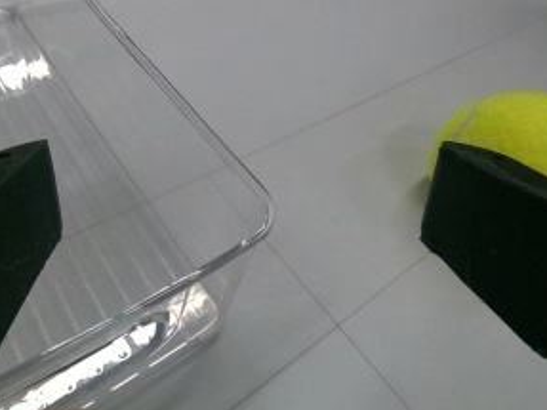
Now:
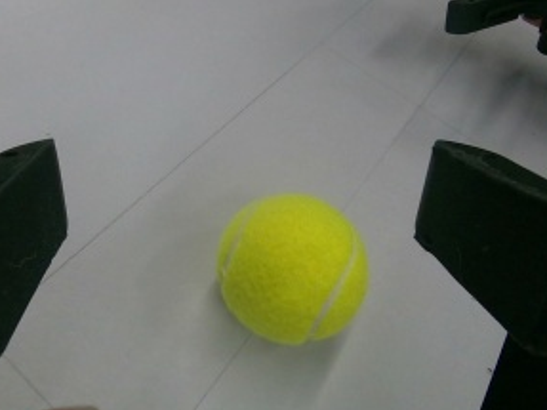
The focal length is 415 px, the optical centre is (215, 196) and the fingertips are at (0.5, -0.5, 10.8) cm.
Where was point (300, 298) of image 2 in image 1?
[546, 163]
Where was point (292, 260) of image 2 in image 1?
[540, 127]
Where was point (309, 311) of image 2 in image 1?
out of view
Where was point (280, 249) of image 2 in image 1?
[527, 117]
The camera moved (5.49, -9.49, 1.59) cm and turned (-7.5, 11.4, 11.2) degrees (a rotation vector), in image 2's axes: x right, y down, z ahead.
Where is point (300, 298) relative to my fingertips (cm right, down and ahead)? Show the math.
Match in image 1: (546, 163)
Lens distortion: small
With the camera's turn undone = (546, 163) rotated by (7.5, -11.4, -11.2) degrees = (419, 64)
Parallax in y = 64 − 298 = -234 px
Pixels from centre = 64 − 196 = -132 px
Depth = (focal length × move down − pixels from centre × move ahead) / parallax = (415 × (-9.49) − (-132) × 1.59) / (-234) = (-3938.35 − (-209.88)) / (-234) = -3728.47 / (-234) = 15.9 cm
Right of the camera = (x − centre x) × depth / focal length = (300 − 215) × 15.9 / 415 = 3.3 cm
Down from the camera = (y − centre y) × depth / focal length = (298 − 196) × 15.9 / 415 = 3.9 cm
From the fingertips = (right, down, depth) − fingertips = (3.3, 3.9, 15.9) − (0.5, -0.5, 10.8) = (2.8, 4.4, 5.1) cm
Would the fingertips close on that exact spot? no
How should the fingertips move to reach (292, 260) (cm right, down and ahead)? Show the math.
Match in image 1: (540, 127)
Lens distortion: small
With the camera's turn undone = (540, 127) rotated by (7.5, -11.4, -11.2) degrees = (411, 32)
Parallax in y = 32 − 260 = -228 px
Pixels from centre = 32 − 196 = -164 px
Depth = (focal length × move down − pixels from centre × move ahead) / parallax = (415 × (-9.49) − (-164) × 1.59) / (-228) = (-3938.35 − (-260.76)) / (-228) = -3677.59 / (-228) = 16.1 cm
Right of the camera = (x − centre x) × depth / focal length = (292 − 215) × 16.1 / 415 = 3.0 cm
Down from the camera = (y − centre y) × depth / focal length = (260 − 196) × 16.1 / 415 = 2.5 cm
From the fingertips = (right, down, depth) − fingertips = (3.0, 2.5, 16.1) − (0.5, -0.5, 10.8) = (2.5, 3.0, 5.3) cm
Would the fingertips close on that exact spot? no
